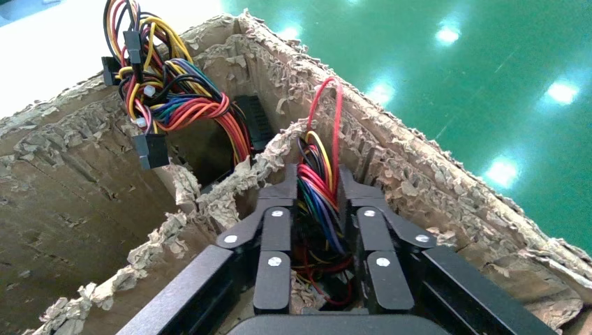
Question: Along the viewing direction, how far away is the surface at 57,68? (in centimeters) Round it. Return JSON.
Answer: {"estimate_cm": 58}

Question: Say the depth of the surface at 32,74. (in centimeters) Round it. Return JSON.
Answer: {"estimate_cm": 58}

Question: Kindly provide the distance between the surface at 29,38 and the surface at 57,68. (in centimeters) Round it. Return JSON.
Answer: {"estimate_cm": 13}

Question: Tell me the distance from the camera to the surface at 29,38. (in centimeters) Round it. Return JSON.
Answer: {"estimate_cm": 63}

